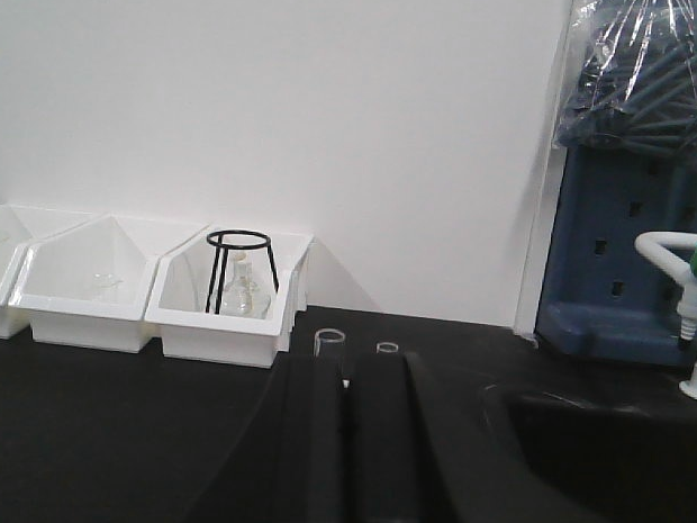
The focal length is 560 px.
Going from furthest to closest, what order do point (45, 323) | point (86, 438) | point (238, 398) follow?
point (45, 323), point (238, 398), point (86, 438)

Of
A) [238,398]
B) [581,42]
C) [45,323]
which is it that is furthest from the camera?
[581,42]

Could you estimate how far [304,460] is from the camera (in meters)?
0.080

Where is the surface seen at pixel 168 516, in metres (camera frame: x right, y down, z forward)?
(-0.134, 0.190, 0.424)

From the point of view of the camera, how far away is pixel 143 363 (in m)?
0.637

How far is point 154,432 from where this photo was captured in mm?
520

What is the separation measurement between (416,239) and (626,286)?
0.963ft

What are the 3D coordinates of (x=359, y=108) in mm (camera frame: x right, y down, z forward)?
(15, -212, 767)

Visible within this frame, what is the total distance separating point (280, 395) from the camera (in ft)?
0.322

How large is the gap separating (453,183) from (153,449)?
0.512 m

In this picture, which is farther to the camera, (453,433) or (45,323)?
(45,323)

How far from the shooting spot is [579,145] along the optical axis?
26.59 inches

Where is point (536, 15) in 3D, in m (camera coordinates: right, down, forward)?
(0.242, -0.318, 0.719)

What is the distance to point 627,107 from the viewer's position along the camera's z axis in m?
0.650

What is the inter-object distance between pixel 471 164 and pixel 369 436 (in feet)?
2.392

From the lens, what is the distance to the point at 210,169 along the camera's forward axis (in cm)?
80.7

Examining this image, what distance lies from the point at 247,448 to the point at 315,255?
0.748 meters

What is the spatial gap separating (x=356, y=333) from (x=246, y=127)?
1.077 ft

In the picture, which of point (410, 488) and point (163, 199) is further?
point (163, 199)

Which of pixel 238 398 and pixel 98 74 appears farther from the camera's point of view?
pixel 98 74

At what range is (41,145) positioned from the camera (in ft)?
2.673

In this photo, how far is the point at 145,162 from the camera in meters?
0.811

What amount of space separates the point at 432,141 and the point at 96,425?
1.757 ft
